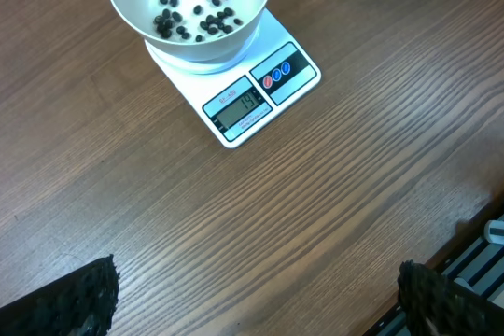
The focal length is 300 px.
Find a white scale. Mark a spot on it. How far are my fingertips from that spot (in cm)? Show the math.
Where the fingertips would meet: at (262, 276), depth: about 9.5 cm
White scale: at (240, 91), depth: about 36.2 cm
Forward = object depth - fingertip depth = 36.2 - 9.5 = 26.7 cm
Right of the fingertips: about -2.9 cm
Down from the fingertips: about -12.6 cm
Total distance = sqrt(forward^2 + right^2 + down^2) = sqrt(26.7^2 + (-2.9)^2 + (-12.6)^2) = 29.7 cm
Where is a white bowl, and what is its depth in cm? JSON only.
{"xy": [221, 45], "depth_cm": 30.0}
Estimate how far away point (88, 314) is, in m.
0.082
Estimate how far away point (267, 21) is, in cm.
37.8
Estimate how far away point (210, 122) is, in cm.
35.7
